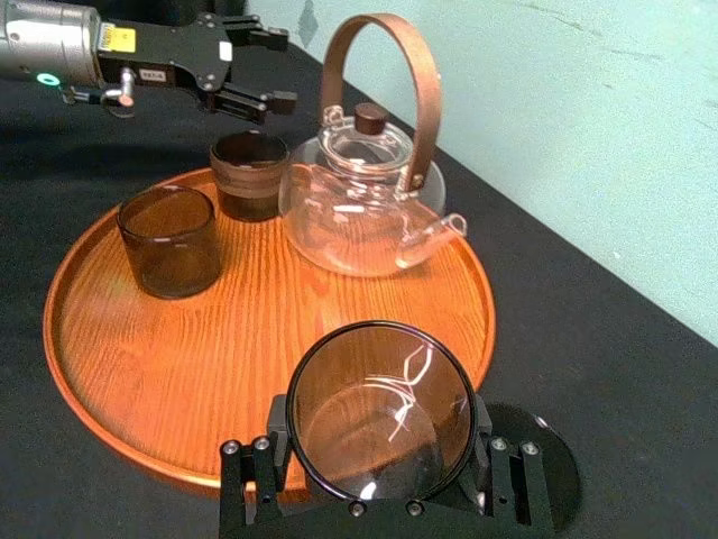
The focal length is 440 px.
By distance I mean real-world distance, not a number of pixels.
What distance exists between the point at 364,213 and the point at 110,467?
227mm

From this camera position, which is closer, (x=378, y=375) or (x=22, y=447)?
(x=378, y=375)

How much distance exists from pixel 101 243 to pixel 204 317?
0.125 metres

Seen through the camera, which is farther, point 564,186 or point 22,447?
point 564,186

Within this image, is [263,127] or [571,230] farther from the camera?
[263,127]

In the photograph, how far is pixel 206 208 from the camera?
1.090ft

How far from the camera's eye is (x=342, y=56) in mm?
350

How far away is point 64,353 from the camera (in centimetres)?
28.5

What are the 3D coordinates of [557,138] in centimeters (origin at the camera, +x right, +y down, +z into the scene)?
(19.8, -13.9, 44.4)

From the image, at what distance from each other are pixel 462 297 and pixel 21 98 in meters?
0.591

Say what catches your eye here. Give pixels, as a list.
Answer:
- glass [379, 407]

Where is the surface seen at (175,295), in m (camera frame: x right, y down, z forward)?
(-0.139, 0.015, 0.330)

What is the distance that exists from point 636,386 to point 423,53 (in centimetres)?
28.2

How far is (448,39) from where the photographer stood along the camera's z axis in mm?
527

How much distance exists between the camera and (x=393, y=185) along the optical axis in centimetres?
32.9

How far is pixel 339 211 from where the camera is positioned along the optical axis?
0.336 metres

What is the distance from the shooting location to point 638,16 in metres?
0.354

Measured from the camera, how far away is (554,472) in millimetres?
227
